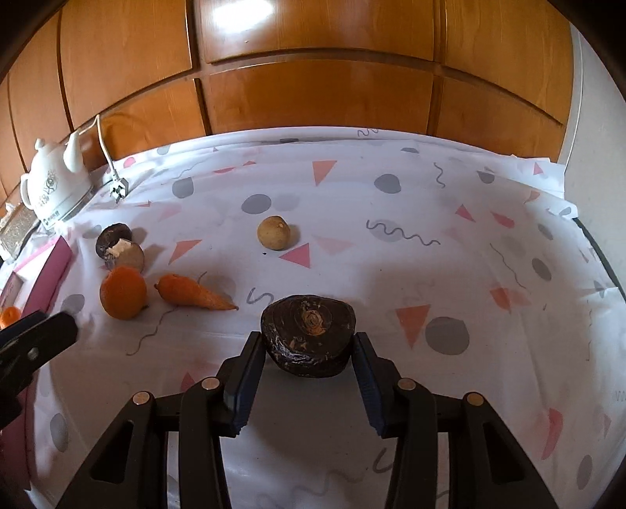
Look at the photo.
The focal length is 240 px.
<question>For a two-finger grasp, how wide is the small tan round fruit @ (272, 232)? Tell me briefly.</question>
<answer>Something like 2.5 centimeters.</answer>
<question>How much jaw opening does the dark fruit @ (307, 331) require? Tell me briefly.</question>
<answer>Probably around 4.3 centimeters.</answer>
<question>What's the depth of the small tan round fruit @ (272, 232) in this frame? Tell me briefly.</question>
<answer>Somewhere near 17.4 centimeters.</answer>
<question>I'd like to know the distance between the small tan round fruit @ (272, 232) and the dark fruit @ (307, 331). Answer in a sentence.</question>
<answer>I get 9.0 centimeters.</answer>
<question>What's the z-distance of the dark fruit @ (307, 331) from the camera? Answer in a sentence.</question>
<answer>I'd estimate 10.9 centimeters.</answer>
